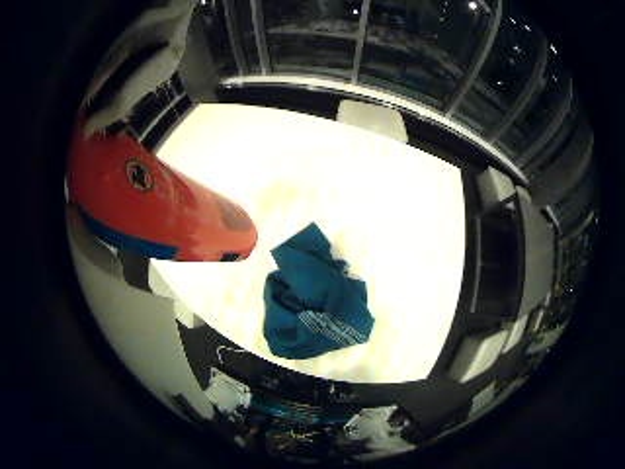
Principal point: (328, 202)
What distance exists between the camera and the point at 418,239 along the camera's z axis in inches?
17.49

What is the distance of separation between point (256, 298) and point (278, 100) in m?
2.53

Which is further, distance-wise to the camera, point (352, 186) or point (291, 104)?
point (291, 104)

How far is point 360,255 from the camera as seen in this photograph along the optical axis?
419 millimetres

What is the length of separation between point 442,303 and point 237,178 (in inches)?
33.96

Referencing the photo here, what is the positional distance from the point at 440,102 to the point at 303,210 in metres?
2.42

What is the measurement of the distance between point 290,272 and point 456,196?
2.323 ft

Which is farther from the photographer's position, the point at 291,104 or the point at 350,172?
the point at 291,104

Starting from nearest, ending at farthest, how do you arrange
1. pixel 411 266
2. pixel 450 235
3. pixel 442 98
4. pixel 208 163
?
1. pixel 411 266
2. pixel 450 235
3. pixel 208 163
4. pixel 442 98

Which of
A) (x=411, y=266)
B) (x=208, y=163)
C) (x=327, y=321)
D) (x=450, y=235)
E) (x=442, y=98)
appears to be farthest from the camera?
(x=442, y=98)

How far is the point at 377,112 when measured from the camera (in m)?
1.25

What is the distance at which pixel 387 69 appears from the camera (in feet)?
4.87

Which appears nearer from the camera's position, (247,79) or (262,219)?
(262,219)

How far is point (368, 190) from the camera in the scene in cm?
51.4

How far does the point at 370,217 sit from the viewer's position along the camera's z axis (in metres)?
0.47

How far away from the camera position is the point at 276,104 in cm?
209.7

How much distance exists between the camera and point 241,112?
69.2 cm

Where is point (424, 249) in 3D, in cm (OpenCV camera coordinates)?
(31.6, 18.5, 42.9)

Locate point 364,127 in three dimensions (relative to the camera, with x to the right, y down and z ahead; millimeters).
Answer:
(270, -537, 1129)

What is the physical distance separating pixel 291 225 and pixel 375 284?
1.012 ft

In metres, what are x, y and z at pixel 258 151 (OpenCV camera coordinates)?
(-0.298, -0.177, 0.564)

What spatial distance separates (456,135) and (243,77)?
3.17m

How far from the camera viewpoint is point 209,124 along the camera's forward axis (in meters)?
0.65
